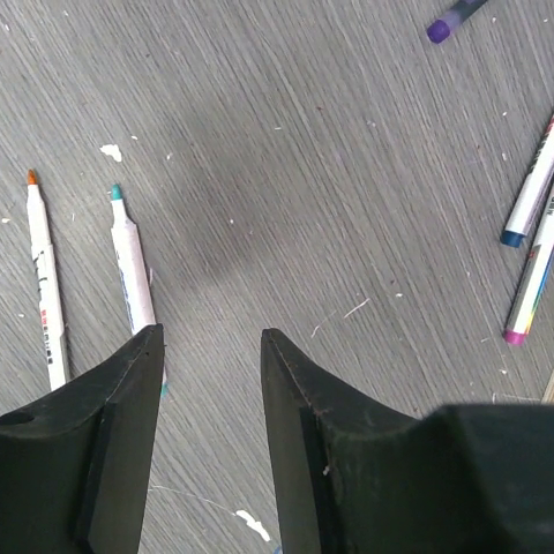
Advance the TCP 40 centimeters along its approach direction: would it remain short of the purple pen seen at [440, 29]?
1) No
2) Yes
1
Give the horizontal offset in the image from the fingertips to the purple pen seen at [440, 29].
1) left by 10.8 centimeters
2) right by 10.8 centimeters
2
